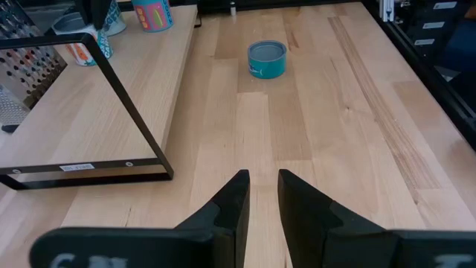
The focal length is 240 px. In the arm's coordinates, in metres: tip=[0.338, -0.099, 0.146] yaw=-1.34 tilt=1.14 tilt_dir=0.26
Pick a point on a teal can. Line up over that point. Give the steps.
Teal can: pixel (266, 51)
Spot straight below the gripper: below the image
Error right in the image ≈ 0.028 m
Error up in the image ≈ 0.318 m
Image right, in the arm's axes = (cos(yaw), sin(yaw)) = (cos(-1.34), sin(-1.34)) = (0.229, -0.973)
Image up, in the arm's axes = (-sin(yaw), cos(yaw)) = (0.973, 0.229)
Move = error right × image right + error up × image up = 0.028 × (0.229, -0.973) + 0.318 × (0.973, 0.229) = (0.316, 0.046) m
Target = tip + move = (0.338, -0.099) + (0.316, 0.046) = (0.654, -0.053) m
Length of the move = √(0.316² + 0.046²) = 0.319 m
Lined up before the move (within 0.02 m)? 0.319 ≥ 0.02, so no
